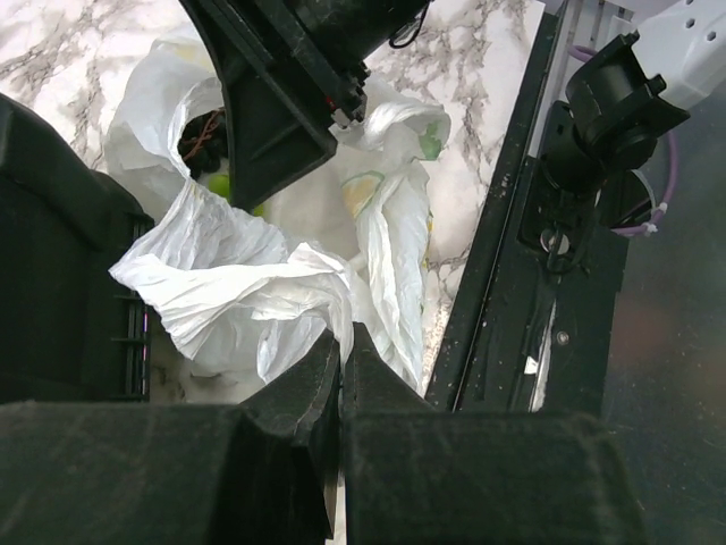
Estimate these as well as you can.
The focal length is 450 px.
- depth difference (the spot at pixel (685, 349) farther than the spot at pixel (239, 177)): 0.169m
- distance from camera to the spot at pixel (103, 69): 0.446m
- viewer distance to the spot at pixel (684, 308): 0.442m
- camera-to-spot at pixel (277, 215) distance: 0.413m
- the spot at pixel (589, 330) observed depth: 0.417m
